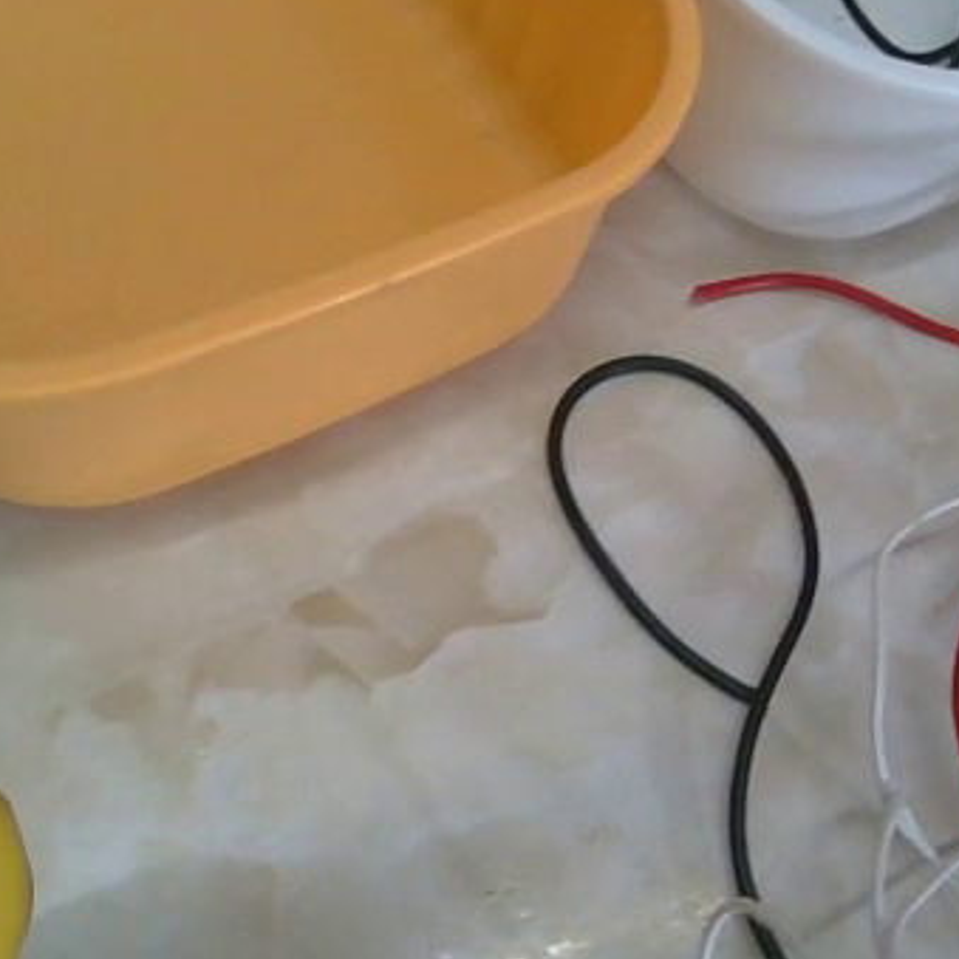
[request] what in-plane offset gets the end effector aligned with the orange bin at <151, 111> in the wrist cam view
[reply] left 3.7 in, then up 1.3 in
[request] Tool tip moves 10 in along its heading. Still short of the orange bin at <151, 111> afterwards?
[reply] no
